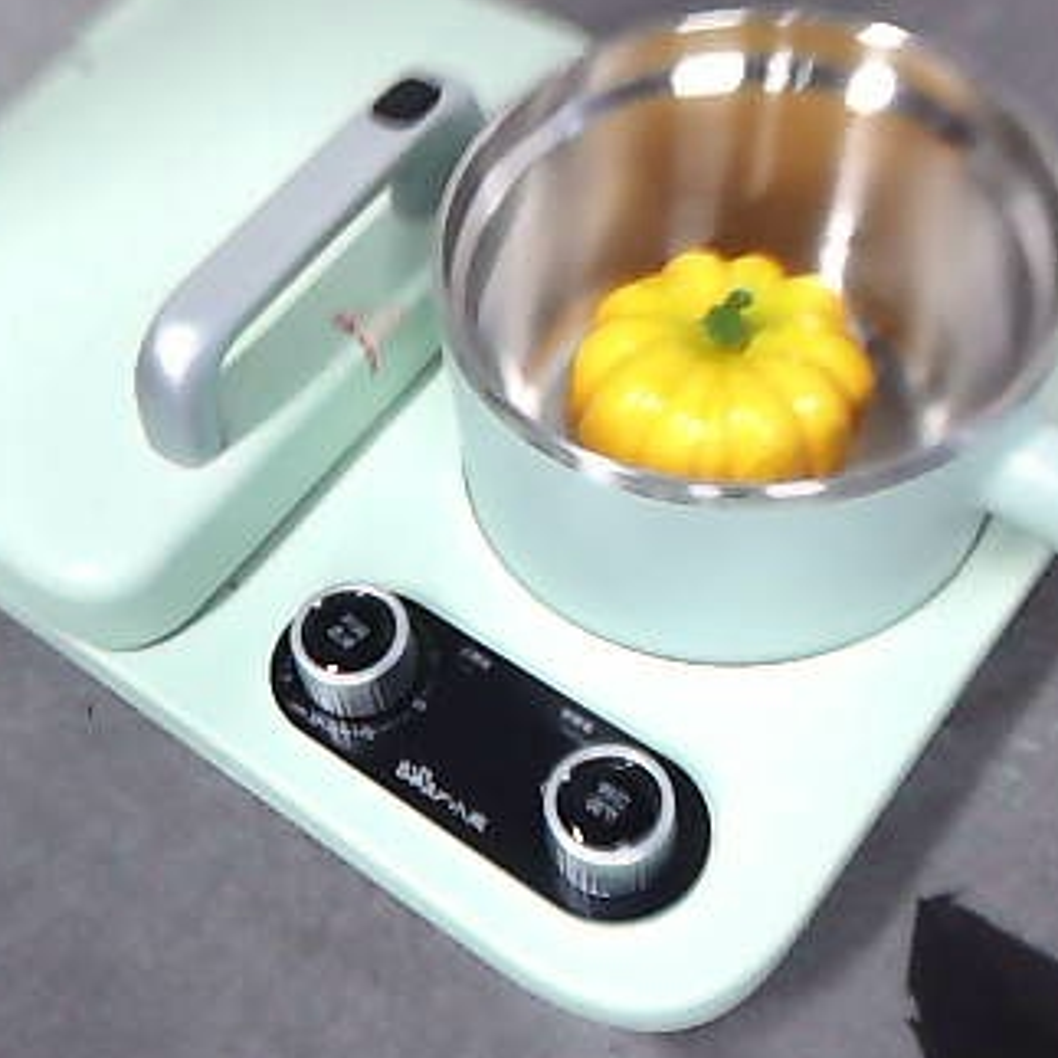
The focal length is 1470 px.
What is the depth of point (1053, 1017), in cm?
9.9
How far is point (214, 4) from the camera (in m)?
0.516
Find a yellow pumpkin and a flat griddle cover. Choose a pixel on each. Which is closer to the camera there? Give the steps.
Yellow pumpkin: at (722, 365), depth: about 38.6 cm
Flat griddle cover: at (47, 345), depth: about 44.8 cm
Compare the depths: 38.6 < 44.8
Answer: yellow pumpkin
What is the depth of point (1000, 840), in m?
0.426
